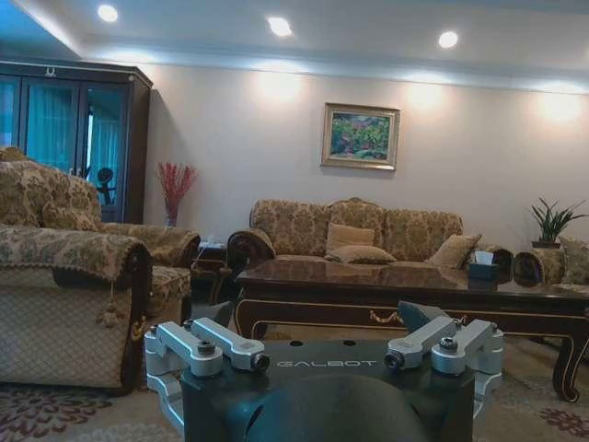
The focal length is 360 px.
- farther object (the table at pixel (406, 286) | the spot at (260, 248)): The spot at (260, 248).
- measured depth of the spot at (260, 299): 5 feet.
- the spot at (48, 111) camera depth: 11 feet.
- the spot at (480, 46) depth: 12 feet.
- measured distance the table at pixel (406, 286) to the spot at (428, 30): 9 feet.
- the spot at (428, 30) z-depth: 11 feet.
